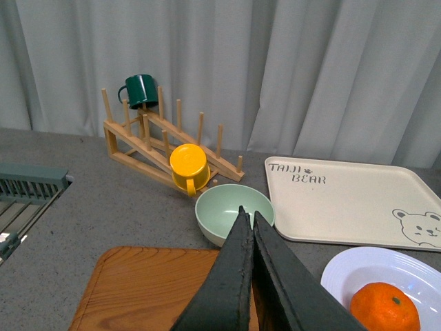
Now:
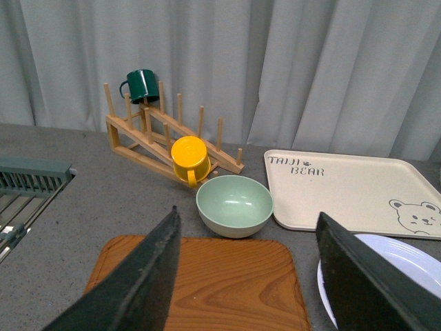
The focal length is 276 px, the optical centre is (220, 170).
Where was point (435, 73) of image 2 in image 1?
[439, 80]
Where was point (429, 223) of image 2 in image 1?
[434, 234]
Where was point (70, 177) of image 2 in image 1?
[67, 184]
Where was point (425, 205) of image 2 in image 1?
[429, 215]
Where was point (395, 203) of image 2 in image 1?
[398, 213]
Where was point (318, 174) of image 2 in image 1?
[320, 182]
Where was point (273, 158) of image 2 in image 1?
[274, 165]
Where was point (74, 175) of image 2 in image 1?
[70, 182]
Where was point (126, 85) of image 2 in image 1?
[124, 90]
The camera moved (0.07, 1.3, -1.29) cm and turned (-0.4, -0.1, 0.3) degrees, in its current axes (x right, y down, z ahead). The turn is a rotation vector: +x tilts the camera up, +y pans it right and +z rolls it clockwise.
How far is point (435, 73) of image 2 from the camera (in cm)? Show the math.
In image 1: (439, 80)
Lens distortion: small
With the camera's turn undone = (439, 80) rotated by (0.4, 0.1, -0.3) degrees = (440, 77)
Disparity in x = 440 - 435 = 5 px, too small to triangulate
Depth ≈ 64.2 cm
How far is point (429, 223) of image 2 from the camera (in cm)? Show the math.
In image 1: (434, 234)
Lens distortion: small
With the camera's turn undone = (434, 234) rotated by (0.4, 0.1, -0.3) degrees = (435, 231)
Disparity in y = 231 - 223 = 8 px, too small to triangulate
Depth ≈ 54.7 cm
